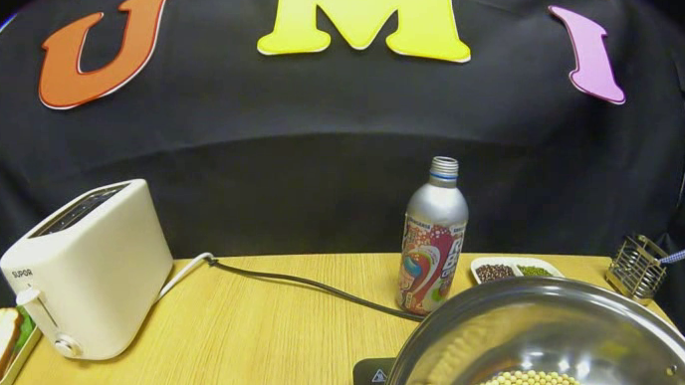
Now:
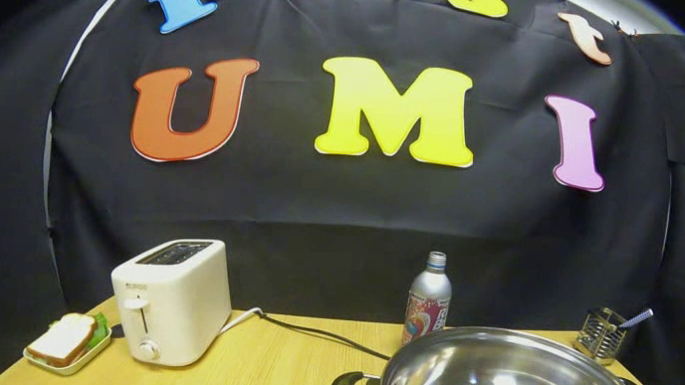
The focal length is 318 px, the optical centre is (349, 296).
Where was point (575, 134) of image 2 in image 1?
[588, 44]
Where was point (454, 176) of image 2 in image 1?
[448, 72]
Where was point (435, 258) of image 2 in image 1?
[442, 165]
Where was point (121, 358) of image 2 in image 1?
[52, 357]
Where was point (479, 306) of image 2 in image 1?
[492, 221]
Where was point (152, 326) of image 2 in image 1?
[59, 318]
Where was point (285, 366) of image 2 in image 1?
[243, 333]
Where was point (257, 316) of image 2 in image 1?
[206, 265]
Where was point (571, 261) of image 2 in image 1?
[591, 178]
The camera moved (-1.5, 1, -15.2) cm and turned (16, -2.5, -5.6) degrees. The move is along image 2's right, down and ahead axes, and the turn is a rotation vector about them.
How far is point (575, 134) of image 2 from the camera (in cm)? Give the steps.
Match in image 1: (588, 44)
Lens distortion: too large to triangulate
Estimated depth: about 53.8 cm
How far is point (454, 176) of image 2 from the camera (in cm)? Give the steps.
Match in image 1: (448, 72)
Lens distortion: too large to triangulate
Estimated depth: about 62.0 cm
